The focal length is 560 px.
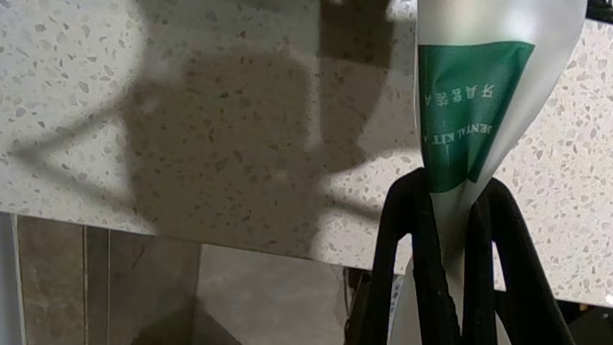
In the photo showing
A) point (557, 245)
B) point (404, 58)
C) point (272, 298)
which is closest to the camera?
point (404, 58)

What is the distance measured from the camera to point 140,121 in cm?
26.0

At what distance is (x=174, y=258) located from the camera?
1.060m

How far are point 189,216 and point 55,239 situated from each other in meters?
0.375

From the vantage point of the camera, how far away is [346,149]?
10.13 inches

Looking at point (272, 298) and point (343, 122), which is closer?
point (343, 122)

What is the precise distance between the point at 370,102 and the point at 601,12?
0.336 feet

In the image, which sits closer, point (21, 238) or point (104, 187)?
point (104, 187)

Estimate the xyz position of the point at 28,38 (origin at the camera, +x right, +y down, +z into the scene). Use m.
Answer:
(-0.109, -0.053, 0.250)

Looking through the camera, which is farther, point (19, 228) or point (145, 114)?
point (19, 228)

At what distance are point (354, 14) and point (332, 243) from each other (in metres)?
0.110

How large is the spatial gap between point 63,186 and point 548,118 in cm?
22.3

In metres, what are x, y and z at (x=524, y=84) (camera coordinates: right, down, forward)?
(0.048, -0.020, 0.120)

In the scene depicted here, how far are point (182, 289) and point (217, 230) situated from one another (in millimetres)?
991

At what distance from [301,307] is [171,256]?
0.488 metres

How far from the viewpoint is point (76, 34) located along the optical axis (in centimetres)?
24.8

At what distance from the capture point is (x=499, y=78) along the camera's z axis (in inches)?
4.72

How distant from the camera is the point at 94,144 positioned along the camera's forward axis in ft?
0.875

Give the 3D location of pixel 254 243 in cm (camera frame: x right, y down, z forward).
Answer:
(-2.4, 3.5, 28.2)

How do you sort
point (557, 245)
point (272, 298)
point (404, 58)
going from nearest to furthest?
point (404, 58) < point (557, 245) < point (272, 298)

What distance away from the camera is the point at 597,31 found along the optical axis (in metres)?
0.227

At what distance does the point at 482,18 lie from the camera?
0.385 ft

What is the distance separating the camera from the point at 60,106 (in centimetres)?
26.0
